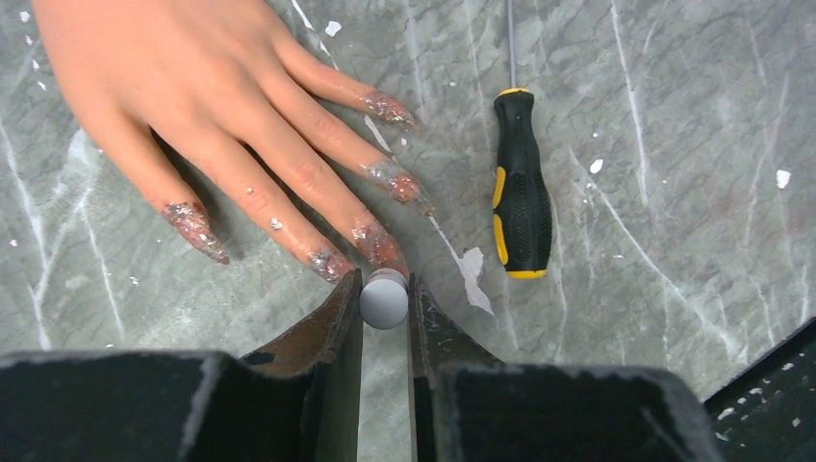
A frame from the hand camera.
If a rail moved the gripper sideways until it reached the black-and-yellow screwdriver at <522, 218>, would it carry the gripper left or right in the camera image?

right

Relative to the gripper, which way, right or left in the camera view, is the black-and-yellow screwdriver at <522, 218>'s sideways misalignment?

right

